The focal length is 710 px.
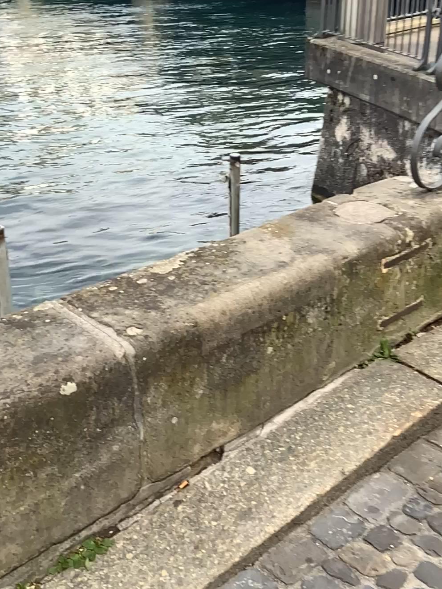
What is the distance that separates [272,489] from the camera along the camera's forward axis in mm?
2096

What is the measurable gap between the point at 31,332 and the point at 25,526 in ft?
1.64

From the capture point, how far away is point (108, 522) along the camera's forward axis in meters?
1.99

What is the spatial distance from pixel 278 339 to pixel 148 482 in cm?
59

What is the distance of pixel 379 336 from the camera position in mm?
2575

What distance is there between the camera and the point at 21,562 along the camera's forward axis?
1.82 m

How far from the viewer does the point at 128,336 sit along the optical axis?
188 cm

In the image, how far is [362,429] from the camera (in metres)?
2.30

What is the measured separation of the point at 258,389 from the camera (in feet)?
7.32

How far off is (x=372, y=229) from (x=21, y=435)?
1.45 m

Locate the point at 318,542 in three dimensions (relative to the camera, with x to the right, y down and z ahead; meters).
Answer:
(0.27, 0.69, 1.96)

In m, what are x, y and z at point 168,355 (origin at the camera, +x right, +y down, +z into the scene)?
(-0.14, 0.17, 1.94)

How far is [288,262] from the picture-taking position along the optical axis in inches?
90.0

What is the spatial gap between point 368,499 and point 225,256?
2.89ft

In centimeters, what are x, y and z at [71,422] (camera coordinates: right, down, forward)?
(-37, 32, 178)

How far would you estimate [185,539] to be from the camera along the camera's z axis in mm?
1939
